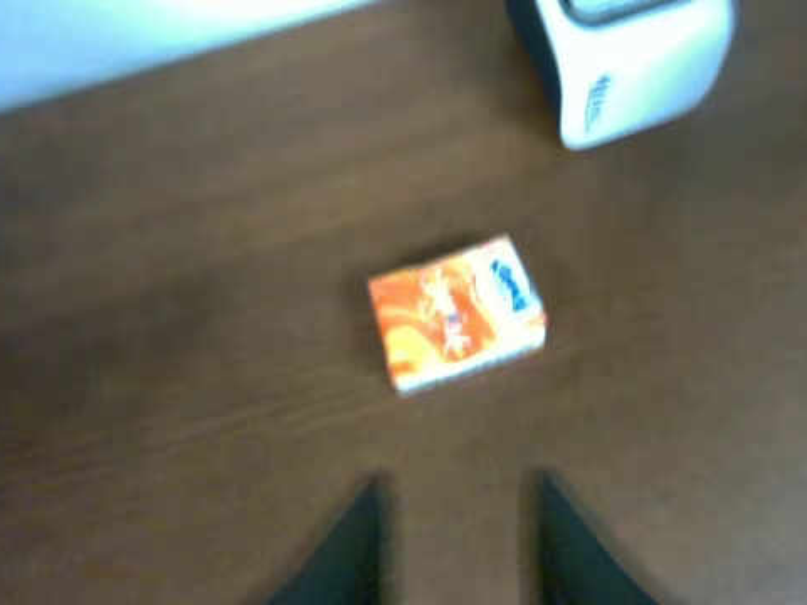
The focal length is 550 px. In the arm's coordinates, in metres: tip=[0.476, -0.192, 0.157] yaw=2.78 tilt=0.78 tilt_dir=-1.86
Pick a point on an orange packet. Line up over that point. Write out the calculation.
Orange packet: pixel (456, 305)
Spot straight below the gripper: (485, 489)
Offset right in the image: about -0.011 m
Offset up in the image: about 0.079 m
Image right, in the arm's axes = (cos(yaw), sin(yaw)) = (cos(2.78), sin(2.78)) = (-0.935, 0.354)
Image up, in the arm's axes = (-sin(yaw), cos(yaw)) = (-0.354, -0.935)
Move = offset right * image right + offset up * image up = -0.011 * (-0.935, 0.354) + 0.079 * (-0.354, -0.935) = (-0.018, -0.078) m
New position = tip + move = (0.476, -0.192) + (-0.018, -0.078) = (0.458, -0.270) m
Length of the move = sqrt((-0.018)^2 + (-0.078)^2) = 0.080 m
Lined up to begin with (within 0.02 m)? 0.080 >= 0.02, so no
